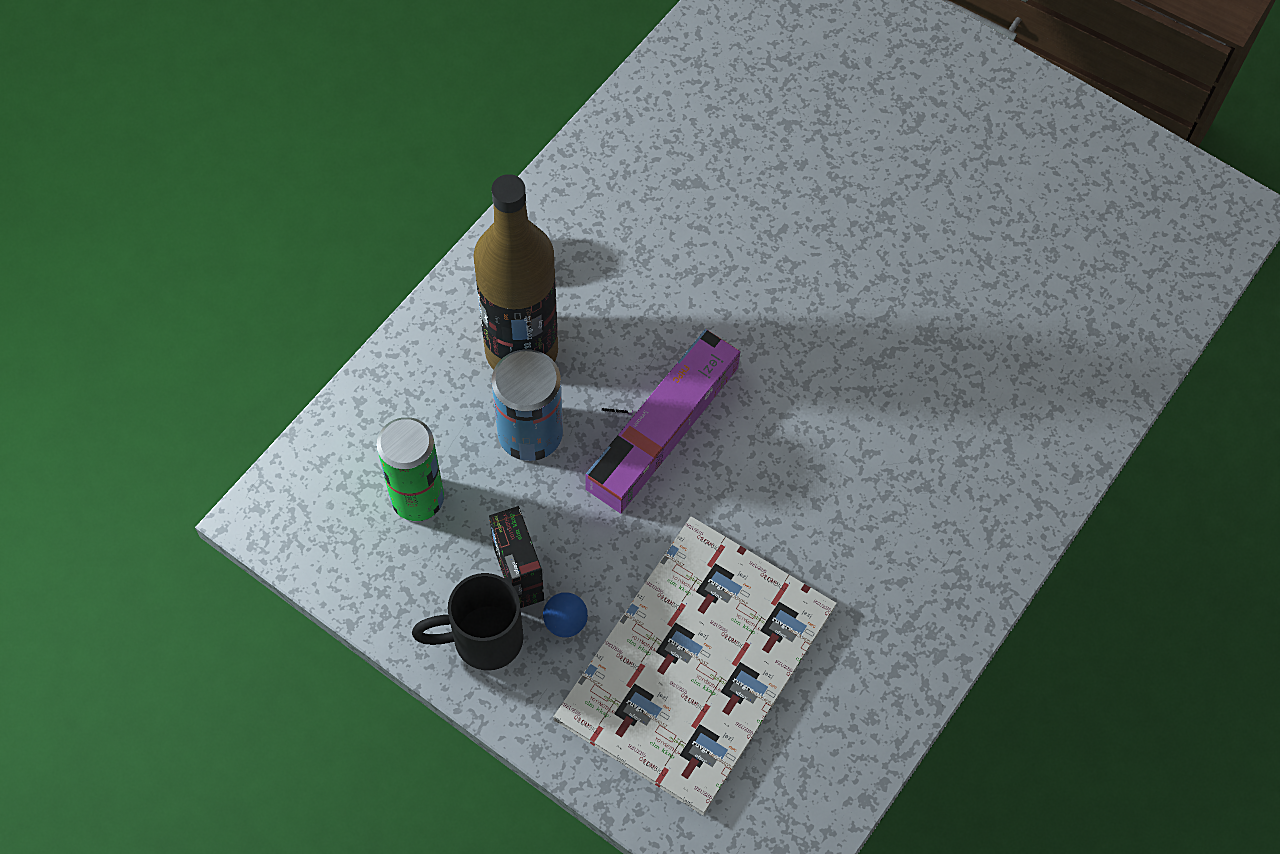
Q1. Edge to edge, how wide is the book near (x=695, y=664)?
Options: 0.09 m | 0.05 m | 0.02 m | 0.16 m
A1. 0.16 m

Q2. Does the can near (x=411, y=468) have a width larger than 0.03 m?
Options: No | Yes
A2. Yes

Q3. Compute the real length of the book near (x=695, y=664).
Options: 0.79 m | 0.24 m | 0.44 m
A3. 0.24 m

Q4. How far is it from the box near (x=517, y=555) over to the can near (x=411, y=468)?
Options: 0.06 m | 0.03 m | 0.13 m
A4. 0.13 m

Q5. Distance of the mug near (x=479, y=618) relative to the book near (x=695, y=664)?
Options: 0.06 m | 0.21 m | 0.12 m | 0.39 m
A5. 0.21 m

